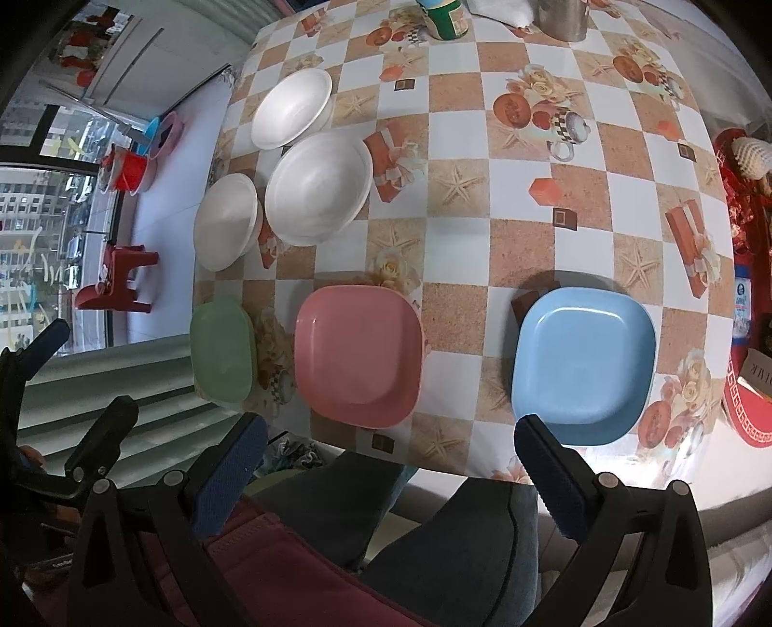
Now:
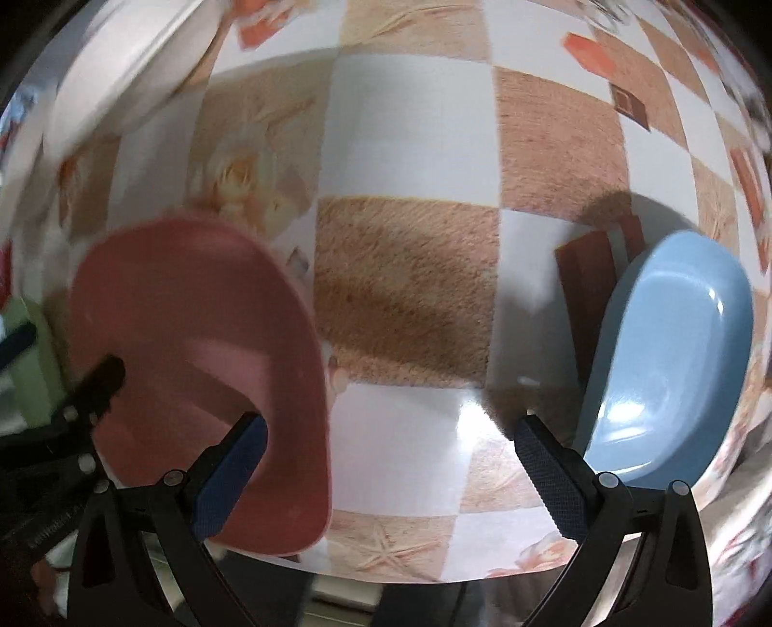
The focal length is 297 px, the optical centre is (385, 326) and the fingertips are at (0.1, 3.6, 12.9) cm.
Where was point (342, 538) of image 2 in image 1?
[418, 432]
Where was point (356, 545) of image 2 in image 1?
[424, 437]
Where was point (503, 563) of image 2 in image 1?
[499, 465]
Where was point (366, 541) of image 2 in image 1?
[430, 434]
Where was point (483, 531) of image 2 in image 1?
[487, 437]
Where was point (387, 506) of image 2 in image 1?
[441, 411]
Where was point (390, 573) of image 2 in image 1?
[439, 461]
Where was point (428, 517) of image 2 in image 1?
[459, 420]
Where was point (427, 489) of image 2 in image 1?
[459, 404]
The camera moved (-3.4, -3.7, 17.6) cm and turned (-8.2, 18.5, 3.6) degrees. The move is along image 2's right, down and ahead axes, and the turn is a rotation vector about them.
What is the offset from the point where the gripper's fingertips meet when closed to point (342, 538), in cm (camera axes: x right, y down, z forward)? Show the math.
In image 1: (418, 432)
Lens distortion: too large to triangulate
Estimated depth ≈ 12.0 cm
Right of the camera ≈ -2.2 cm
Down from the camera ≈ 10.6 cm
From the fingertips = (right, down, depth) - fingertips = (-2.2, 10.6, 12.0) - (0.1, 3.6, 12.9) = (-2.3, 7.0, -0.9) cm
Between the fingers? no
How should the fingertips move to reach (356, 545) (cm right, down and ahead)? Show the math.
In image 1: (424, 437)
Lens distortion: too large to triangulate
Estimated depth ≈ 12.1 cm
Right of the camera ≈ -1.5 cm
Down from the camera ≈ 11.2 cm
From the fingertips = (right, down, depth) - fingertips = (-1.5, 11.2, 12.1) - (0.1, 3.6, 12.9) = (-1.6, 7.6, -0.8) cm
Between the fingers? no
